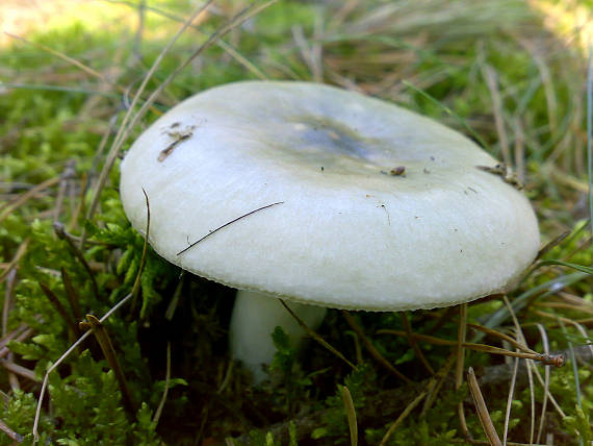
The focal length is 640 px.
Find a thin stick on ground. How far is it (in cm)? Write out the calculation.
Location: (460, 365)
Edge pixels: (461, 304), (466, 438)
Span in the image = √((466 − 461)² + (438 − 304)²) = 134 px
Real span ≈ 2.9 cm
Depth = focal length × real span ÷ span in the image = 640 × 2.9 ÷ 134 = 13.9 cm
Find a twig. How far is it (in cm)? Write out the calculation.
Location: (63, 357)
Edge pixels: (33, 437), (130, 293)
Span in the image = √((130 − 33)² + (437 − 293)²) = 174 px
Real span ≈ 3.2 cm
Depth = focal length × real span ÷ span in the image = 640 × 3.2 ÷ 174 = 11.8 cm
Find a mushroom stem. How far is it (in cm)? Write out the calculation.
Location: (263, 325)
Edge pixels: (230, 346), (321, 306)
Span in the image = √((321 − 230)² + (346 − 306)²) = 99 px
Real span ≈ 2.3 cm
Depth = focal length × real span ÷ span in the image = 640 × 2.3 ÷ 99 = 14.9 cm
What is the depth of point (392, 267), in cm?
10.6
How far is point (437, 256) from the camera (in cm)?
10.9
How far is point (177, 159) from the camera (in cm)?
12.2
